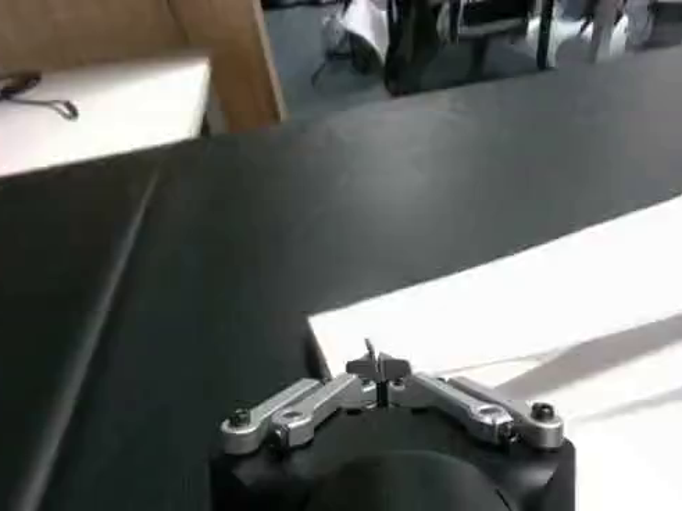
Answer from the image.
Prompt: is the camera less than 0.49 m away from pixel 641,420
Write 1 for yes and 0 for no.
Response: 1

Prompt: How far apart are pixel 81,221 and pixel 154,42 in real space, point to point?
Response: 97.3 cm.

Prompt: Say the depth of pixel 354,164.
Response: 49.9 cm.

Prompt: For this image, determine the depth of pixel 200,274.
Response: 39.0 cm.

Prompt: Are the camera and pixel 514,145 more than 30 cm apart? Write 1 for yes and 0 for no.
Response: 1

